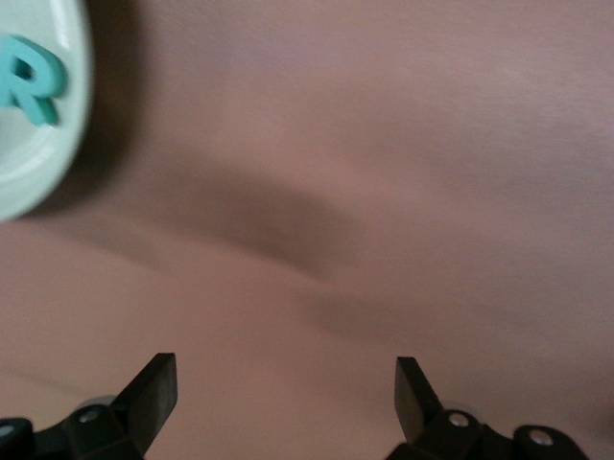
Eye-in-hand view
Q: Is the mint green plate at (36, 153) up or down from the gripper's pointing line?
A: up
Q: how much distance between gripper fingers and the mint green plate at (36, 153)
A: 6.5 in
